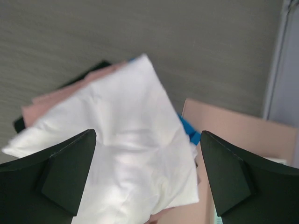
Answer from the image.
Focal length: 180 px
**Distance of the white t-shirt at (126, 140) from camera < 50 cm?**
Yes

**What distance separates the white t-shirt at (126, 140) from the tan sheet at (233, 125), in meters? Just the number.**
0.211

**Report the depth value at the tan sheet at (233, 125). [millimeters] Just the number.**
345

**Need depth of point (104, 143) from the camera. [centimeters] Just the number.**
25.4

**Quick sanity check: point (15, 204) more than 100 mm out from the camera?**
No

